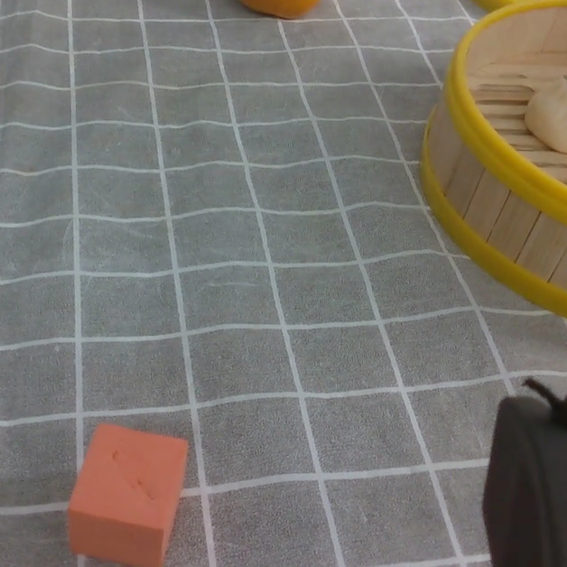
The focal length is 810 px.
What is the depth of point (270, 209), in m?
0.443
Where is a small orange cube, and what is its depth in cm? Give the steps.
Position in the image: (128, 494)
Edge pixels: (75, 484), (177, 507)
Apparent size = √((177 − 75)² + (507 − 484)²) = 105 px
Actual size ≈ 3.7 cm
Depth = focal length × actual size / apparent size = 810 × 3.7 / 105 = 28.5 cm
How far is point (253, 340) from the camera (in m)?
0.378
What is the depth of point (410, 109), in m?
0.518
